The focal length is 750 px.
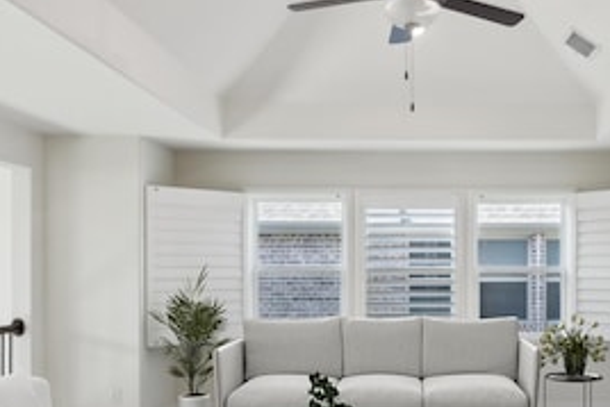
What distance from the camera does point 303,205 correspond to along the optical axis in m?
7.30

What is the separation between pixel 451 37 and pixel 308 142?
154 cm

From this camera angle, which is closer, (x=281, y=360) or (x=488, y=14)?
(x=488, y=14)

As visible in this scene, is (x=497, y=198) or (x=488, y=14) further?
(x=497, y=198)

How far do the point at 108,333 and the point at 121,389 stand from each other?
47cm

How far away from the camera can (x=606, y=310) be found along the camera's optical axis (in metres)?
6.40

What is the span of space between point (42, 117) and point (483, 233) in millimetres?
3892

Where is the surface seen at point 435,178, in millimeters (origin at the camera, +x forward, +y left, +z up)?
(7107, -1267, 237)

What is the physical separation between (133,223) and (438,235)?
275cm

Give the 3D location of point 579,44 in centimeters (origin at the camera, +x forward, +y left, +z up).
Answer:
(521, -196, 113)

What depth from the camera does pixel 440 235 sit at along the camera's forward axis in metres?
7.09

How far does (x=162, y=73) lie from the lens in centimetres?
506

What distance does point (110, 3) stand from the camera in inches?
165

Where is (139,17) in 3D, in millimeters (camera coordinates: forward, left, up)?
(4505, 898, 1037)

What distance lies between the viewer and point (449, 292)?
7059mm

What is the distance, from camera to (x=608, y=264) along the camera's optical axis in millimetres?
6421

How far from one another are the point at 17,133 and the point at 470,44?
11.4 ft

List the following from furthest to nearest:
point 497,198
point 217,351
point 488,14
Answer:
point 497,198 → point 217,351 → point 488,14

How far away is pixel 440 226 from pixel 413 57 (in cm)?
181

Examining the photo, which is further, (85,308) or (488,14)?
(85,308)

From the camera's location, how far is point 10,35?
3.72 meters

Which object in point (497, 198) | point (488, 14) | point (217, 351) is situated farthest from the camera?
point (497, 198)

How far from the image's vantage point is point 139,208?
252 inches
